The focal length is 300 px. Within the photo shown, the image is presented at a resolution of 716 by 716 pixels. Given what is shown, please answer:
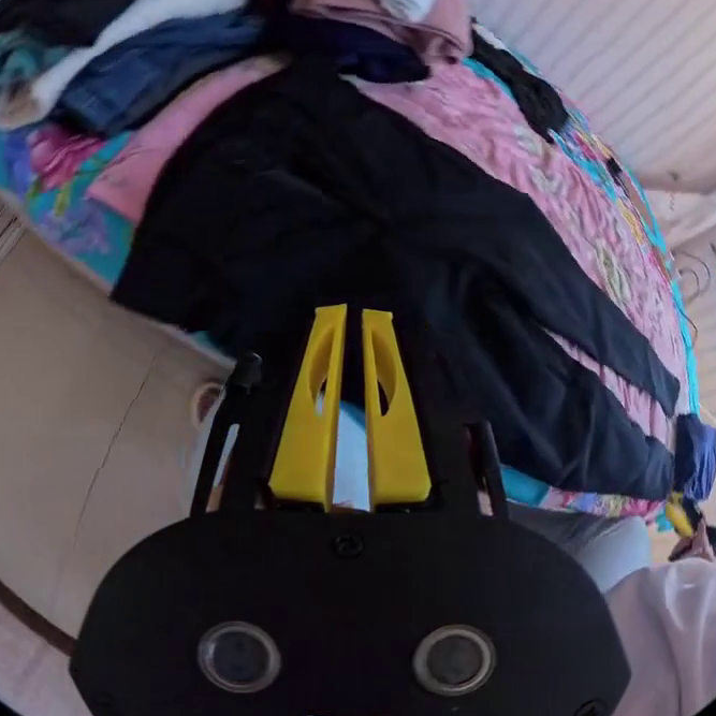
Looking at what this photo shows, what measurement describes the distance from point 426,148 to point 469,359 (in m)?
0.27

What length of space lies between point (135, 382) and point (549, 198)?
3.756 ft

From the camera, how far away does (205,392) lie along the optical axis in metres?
0.76

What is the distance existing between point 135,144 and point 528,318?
509 millimetres

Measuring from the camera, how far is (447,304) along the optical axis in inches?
11.81

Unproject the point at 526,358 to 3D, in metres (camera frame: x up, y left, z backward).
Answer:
(-0.006, -0.205, -0.338)

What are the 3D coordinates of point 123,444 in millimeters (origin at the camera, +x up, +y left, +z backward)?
(-265, 636, -680)

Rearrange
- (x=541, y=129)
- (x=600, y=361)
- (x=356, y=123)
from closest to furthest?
1. (x=356, y=123)
2. (x=600, y=361)
3. (x=541, y=129)

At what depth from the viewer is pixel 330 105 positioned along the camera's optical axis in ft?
0.90

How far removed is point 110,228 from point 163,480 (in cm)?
72.2

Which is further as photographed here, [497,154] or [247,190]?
[497,154]

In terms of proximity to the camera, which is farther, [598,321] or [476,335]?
[598,321]

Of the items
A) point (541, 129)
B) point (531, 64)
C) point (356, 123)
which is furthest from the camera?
point (531, 64)

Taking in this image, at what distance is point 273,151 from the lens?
24.3 cm

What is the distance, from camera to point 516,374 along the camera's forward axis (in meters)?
0.34

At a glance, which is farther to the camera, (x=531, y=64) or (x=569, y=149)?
(x=531, y=64)

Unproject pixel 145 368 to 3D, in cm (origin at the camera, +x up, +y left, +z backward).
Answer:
(-5.1, 59.3, -73.3)

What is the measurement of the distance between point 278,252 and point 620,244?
99.8 centimetres

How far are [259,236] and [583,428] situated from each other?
1.630 ft

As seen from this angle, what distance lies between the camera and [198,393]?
75.4 centimetres

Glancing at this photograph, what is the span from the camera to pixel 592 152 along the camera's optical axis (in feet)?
2.96

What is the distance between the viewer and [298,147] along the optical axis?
255 millimetres

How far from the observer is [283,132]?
0.25 meters
